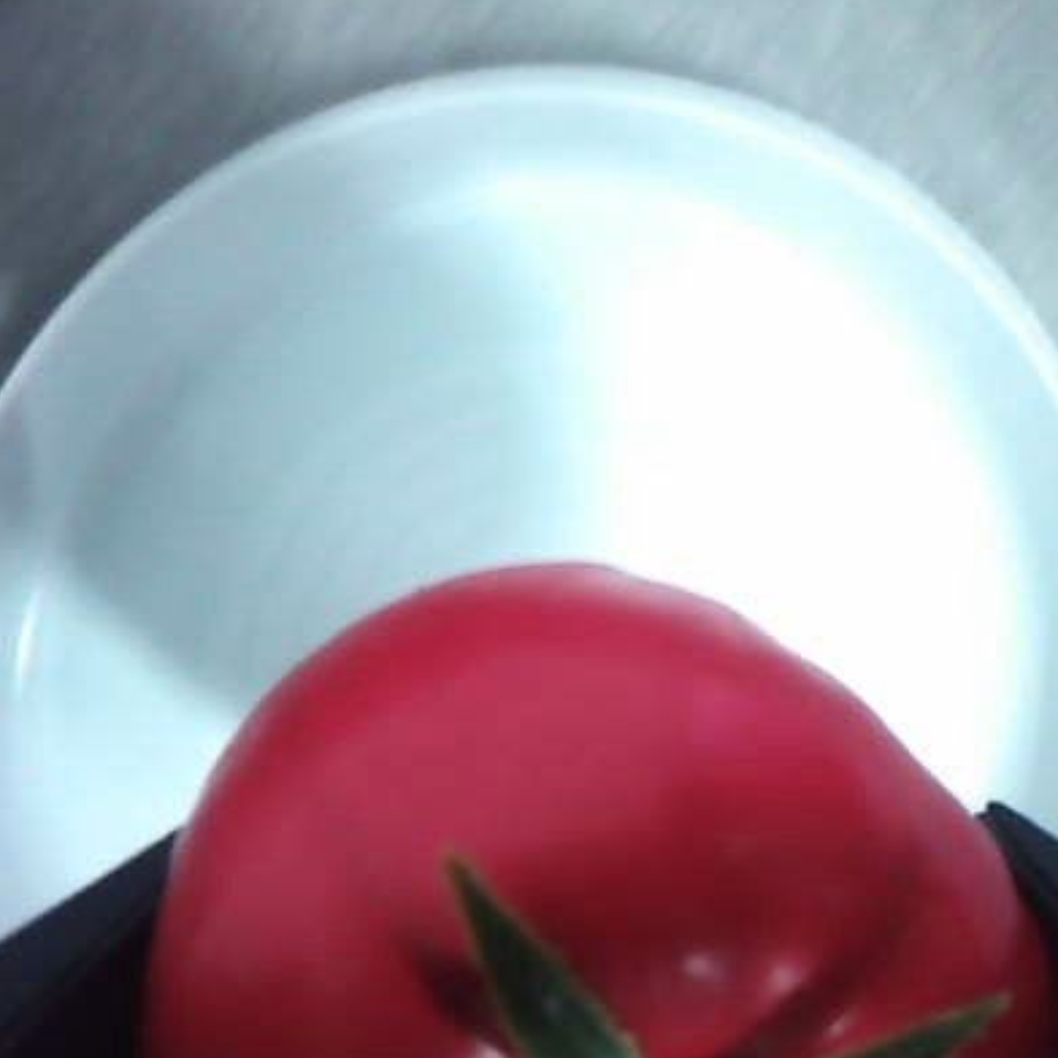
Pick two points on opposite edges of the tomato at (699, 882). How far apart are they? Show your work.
Actual span ≈ 6.3 cm
Edge pixels: (169, 882), (1010, 882)
Apparent span = 1010 - 169 = 841 px
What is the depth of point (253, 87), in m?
0.19
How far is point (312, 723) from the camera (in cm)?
8.8
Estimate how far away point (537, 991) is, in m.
0.07
